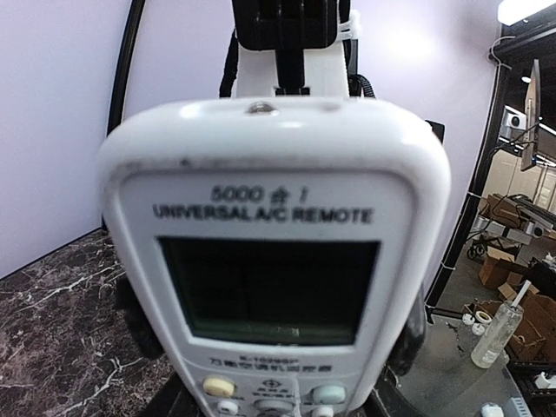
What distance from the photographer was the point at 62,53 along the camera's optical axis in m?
0.53

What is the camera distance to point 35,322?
40.8 centimetres

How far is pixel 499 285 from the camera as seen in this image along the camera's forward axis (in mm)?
2575

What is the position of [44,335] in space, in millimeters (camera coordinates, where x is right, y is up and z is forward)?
(-403, -225, 392)

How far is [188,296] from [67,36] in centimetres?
79.1

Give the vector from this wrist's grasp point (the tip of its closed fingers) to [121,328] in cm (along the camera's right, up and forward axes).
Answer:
(-28.2, -16.8, 38.7)

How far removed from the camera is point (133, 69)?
761mm

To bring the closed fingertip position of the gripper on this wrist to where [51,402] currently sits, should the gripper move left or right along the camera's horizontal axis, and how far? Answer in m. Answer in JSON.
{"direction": "left", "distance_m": 0.319}

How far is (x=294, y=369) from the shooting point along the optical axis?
0.185ft

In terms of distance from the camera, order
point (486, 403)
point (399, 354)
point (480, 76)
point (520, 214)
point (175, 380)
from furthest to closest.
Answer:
point (520, 214), point (480, 76), point (486, 403), point (175, 380), point (399, 354)

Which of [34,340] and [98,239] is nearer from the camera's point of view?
[34,340]

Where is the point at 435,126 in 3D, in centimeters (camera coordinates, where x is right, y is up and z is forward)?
(24.8, 12.5, 39.1)

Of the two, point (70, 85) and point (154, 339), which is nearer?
point (154, 339)

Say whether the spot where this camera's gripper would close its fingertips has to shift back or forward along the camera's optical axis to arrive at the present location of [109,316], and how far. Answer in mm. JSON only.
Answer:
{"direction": "forward", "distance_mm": 407}

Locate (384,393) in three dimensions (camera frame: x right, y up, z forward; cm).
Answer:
(3.3, -5.3, 7.1)

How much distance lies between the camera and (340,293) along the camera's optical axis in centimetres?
4.7

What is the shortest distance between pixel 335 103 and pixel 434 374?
68.7cm

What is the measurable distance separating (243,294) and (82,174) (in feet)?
2.87

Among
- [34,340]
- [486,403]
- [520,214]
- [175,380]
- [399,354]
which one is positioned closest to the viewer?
[399,354]

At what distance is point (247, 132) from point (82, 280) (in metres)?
0.71

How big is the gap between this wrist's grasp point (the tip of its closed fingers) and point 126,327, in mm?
512

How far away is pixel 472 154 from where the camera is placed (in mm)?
625

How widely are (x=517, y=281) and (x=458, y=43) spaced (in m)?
3.28

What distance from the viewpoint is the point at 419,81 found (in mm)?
610

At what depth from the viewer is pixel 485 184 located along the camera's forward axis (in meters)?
0.63

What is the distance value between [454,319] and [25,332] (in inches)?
41.05

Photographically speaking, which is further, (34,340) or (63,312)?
(63,312)
